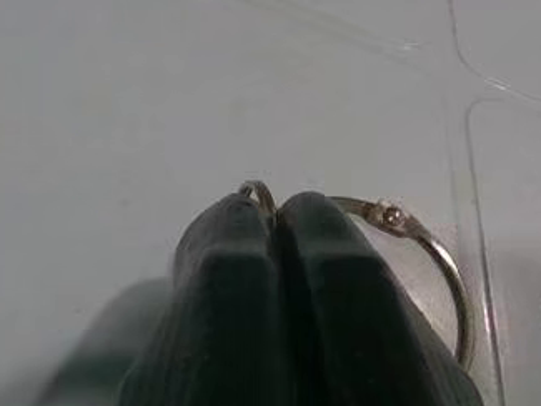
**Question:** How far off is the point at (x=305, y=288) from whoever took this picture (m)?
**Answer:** It's 0.072 metres away.

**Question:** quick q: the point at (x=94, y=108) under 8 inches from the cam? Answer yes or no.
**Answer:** Yes

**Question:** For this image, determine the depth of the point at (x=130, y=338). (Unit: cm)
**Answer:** About 10.8 centimetres from the camera.

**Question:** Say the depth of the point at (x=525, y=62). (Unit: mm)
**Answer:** The point at (x=525, y=62) sits about 168 millimetres away.

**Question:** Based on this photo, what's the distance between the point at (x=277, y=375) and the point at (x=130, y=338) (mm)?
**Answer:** My estimate is 51 millimetres.

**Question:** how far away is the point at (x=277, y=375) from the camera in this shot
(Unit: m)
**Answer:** Its depth is about 0.063 metres.

